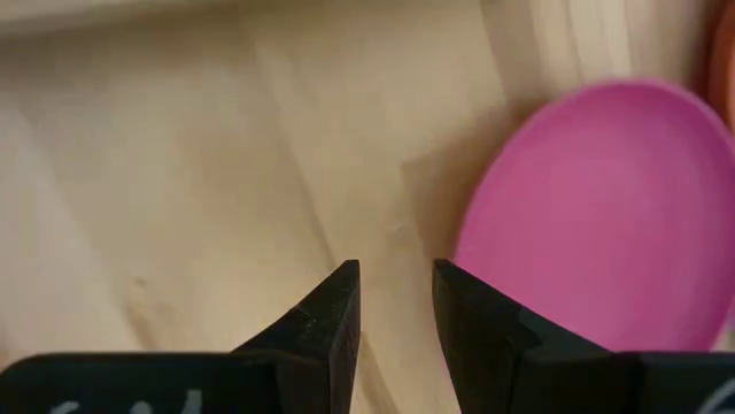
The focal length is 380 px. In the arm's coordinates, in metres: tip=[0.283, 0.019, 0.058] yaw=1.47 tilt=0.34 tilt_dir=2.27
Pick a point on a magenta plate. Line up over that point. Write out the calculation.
Magenta plate: at (603, 219)
Going straight down, the gripper lands at: (351, 230)
Gap right in the picture ≈ 0.156 m
Gap up in the picture ≈ 0.000 m
Picture right, in the arm's axes = (cos(yaw), sin(yaw)) = (cos(1.47), sin(1.47)) = (0.101, 0.995)
Picture up, in the arm's axes = (-sin(yaw), cos(yaw)) = (-0.995, 0.101)
Move = gap right * picture right + gap up * picture up = 0.156 * (0.101, 0.995) + 0.000 * (-0.995, 0.101) = (0.016, 0.155) m
Goal = tip + move = (0.283, 0.019) + (0.016, 0.155) = (0.299, 0.174) m
Distance to move = sqrt(0.016^2 + 0.155^2) = 0.156 m
Lined up to begin with (within 0.02 m)? 0.156 >= 0.02, so no
